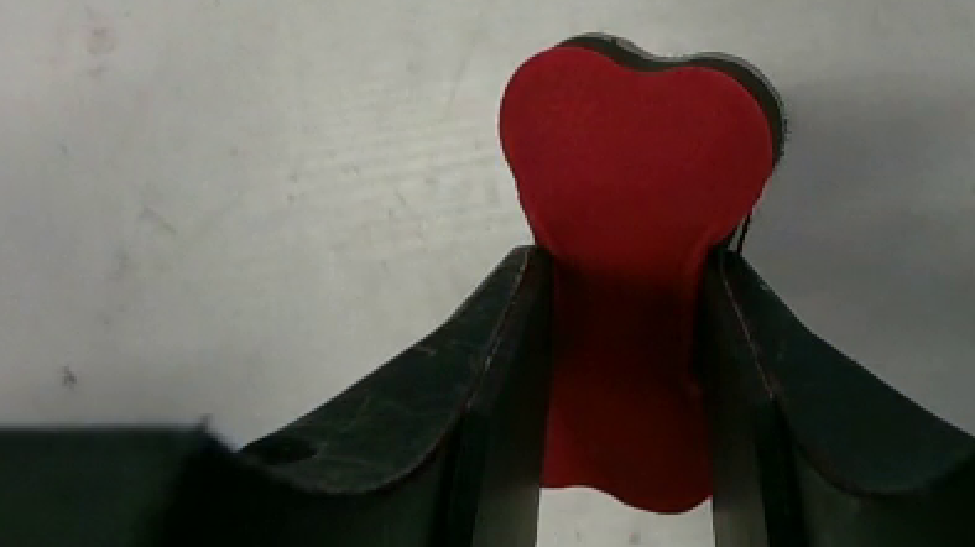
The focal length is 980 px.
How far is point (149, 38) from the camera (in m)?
0.234
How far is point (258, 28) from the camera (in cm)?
23.0
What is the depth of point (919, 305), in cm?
20.5
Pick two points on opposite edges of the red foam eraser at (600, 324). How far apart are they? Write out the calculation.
Real size: about 6.6 cm
Edge pixels: (568, 483), (654, 59)
Size in the image = sqrt((654 - 568)^2 + (483 - 59)^2) = 433 px
